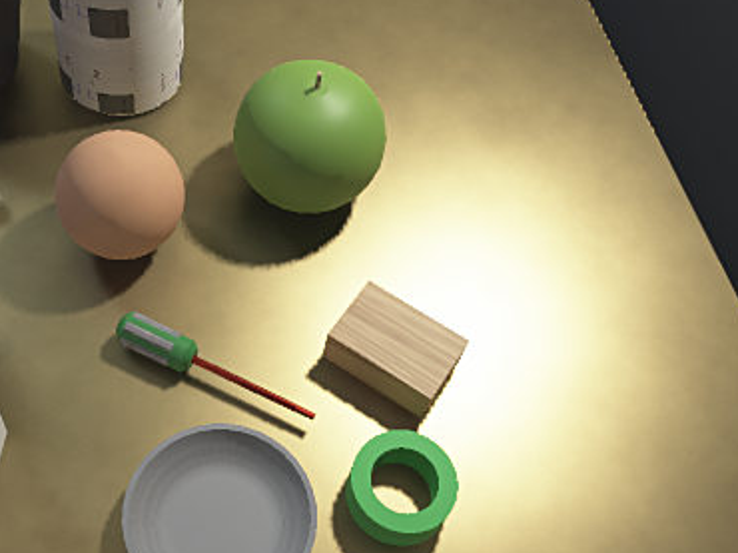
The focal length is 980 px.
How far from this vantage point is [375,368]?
0.483 meters

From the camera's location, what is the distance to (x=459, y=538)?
46.3cm

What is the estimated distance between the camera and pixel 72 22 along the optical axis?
0.509 meters

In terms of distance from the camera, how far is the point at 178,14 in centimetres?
53.7

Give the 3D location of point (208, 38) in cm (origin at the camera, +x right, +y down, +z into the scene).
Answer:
(-10.2, -15.0, 61.3)

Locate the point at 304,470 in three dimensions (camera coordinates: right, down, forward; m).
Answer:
(-0.031, 0.093, 0.469)

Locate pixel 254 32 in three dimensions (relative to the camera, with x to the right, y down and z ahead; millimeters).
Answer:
(-73, -155, 621)

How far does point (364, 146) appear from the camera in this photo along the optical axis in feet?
1.655

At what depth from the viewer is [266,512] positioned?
1.478 feet

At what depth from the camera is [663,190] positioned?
1.967 feet

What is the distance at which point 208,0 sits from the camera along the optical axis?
0.631 meters

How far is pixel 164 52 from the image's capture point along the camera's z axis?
54.2 centimetres
